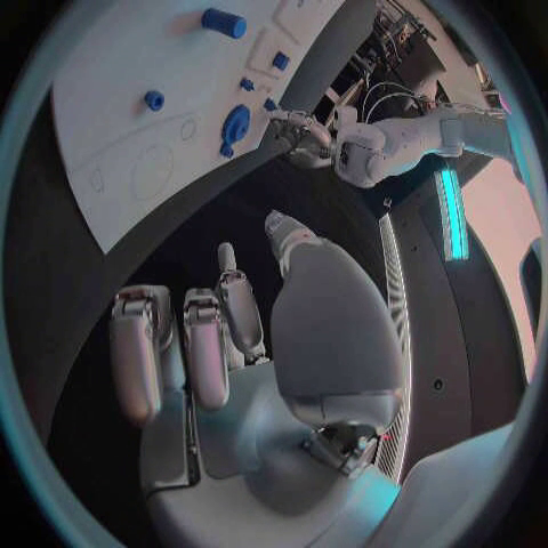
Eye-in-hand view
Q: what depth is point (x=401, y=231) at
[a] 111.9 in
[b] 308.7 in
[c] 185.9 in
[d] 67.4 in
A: d
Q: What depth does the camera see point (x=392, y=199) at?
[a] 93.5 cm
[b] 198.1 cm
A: b
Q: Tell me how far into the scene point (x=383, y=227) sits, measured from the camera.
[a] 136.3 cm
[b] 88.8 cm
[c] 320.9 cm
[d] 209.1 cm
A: d
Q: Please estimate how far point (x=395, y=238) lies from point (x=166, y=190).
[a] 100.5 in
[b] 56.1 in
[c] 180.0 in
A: a
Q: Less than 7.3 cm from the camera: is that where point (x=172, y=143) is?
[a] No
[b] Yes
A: a
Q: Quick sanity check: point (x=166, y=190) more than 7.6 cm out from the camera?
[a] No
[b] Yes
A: b
